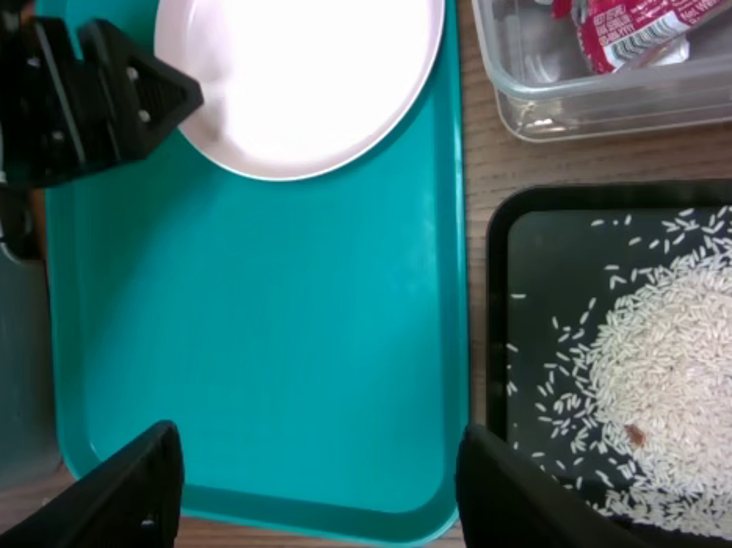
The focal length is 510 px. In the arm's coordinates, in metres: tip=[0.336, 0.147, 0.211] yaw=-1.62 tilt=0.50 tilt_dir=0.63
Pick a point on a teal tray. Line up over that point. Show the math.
Teal tray: pixel (260, 298)
Spot straight below the gripper: (437, 307)
Error right in the picture: about -0.115 m
Error up in the picture: about 0.000 m
Picture right, in the arm's axes = (cos(yaw), sin(yaw)) = (cos(-1.62), sin(-1.62)) = (-0.049, -0.999)
Picture up, in the arm's axes = (-sin(yaw), cos(yaw)) = (0.999, -0.049)
Move = error right * picture right + error up * picture up = -0.115 * (-0.049, -0.999) + 0.000 * (0.999, -0.049) = (0.006, 0.115) m
Target = tip + move = (0.336, 0.147) + (0.006, 0.115) = (0.342, 0.262) m
Length of the move = sqrt(0.006^2 + 0.115^2) = 0.115 m
Already lined up (within 0.02 m)? 0.115 >= 0.02, so no
